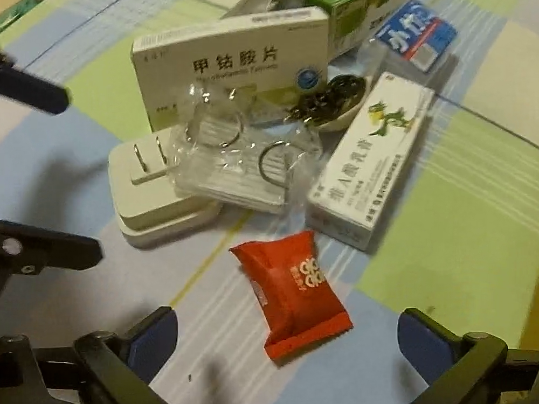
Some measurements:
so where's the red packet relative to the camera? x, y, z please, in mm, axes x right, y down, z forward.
(8, 43, 189)
